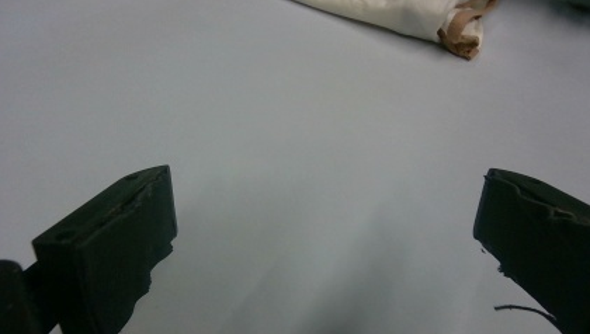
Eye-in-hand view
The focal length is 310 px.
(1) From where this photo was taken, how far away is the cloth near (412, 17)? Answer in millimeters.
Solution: around 250 mm
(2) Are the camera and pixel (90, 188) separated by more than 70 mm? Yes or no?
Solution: yes
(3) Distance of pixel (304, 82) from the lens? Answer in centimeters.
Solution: around 22 cm
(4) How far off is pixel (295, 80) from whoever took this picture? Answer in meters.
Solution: around 0.22 m
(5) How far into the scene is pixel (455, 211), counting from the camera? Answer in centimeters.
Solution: around 16 cm
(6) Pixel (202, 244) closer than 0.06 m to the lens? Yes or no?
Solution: no
